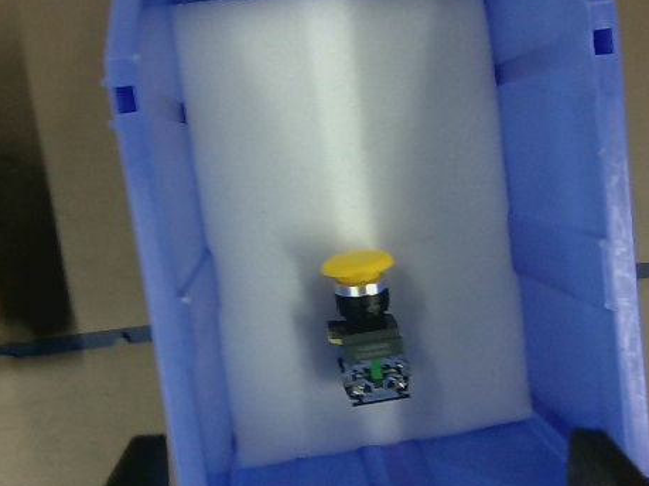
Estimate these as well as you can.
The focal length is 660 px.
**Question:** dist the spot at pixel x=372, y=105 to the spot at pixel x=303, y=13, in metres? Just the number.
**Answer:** 0.063

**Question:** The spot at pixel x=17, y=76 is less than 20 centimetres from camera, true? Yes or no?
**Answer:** No

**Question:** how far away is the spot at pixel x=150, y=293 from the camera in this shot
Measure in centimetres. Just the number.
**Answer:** 26.3

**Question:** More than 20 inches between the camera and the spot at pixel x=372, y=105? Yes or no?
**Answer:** No

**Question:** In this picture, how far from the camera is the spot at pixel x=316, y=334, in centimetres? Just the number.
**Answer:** 38.0

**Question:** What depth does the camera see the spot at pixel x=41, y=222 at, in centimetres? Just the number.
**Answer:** 38.9

